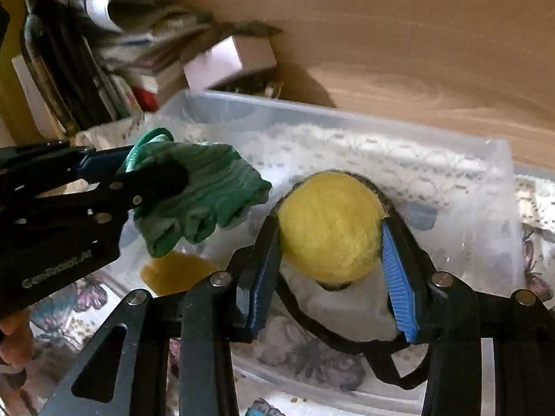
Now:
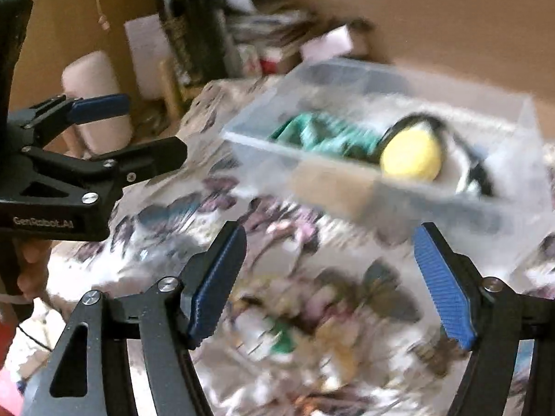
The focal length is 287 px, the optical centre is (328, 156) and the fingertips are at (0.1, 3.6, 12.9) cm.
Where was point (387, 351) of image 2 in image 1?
out of view
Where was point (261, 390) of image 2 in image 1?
out of view
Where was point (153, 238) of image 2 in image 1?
[43, 338]
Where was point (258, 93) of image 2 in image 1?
[134, 138]
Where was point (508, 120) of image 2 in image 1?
[471, 154]
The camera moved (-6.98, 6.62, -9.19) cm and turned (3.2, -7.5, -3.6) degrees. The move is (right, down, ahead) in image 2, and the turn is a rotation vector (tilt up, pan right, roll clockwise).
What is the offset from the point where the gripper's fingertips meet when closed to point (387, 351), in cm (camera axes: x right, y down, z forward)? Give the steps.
Match in image 1: out of view, so can't triangulate
Depth ~ 14.9 cm
Right of the camera ~ 3.7 cm
Down from the camera ~ 12.5 cm
From the fingertips = (right, down, depth) - fingertips = (3.7, 12.5, 14.9) - (0.1, 3.6, 12.9) = (3.6, 8.9, 2.0) cm
Would closing now pinch that exact spot? no
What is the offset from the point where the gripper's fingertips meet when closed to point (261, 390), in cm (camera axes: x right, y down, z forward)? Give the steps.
Match in image 1: out of view, so can't triangulate
Depth ~ 12.4 cm
Right of the camera ~ -4.0 cm
Down from the camera ~ 13.9 cm
From the fingertips = (right, down, depth) - fingertips = (-4.0, 13.9, 12.4) - (0.1, 3.6, 12.9) = (-4.1, 10.3, -0.5) cm
Would closing now pinch that exact spot? no
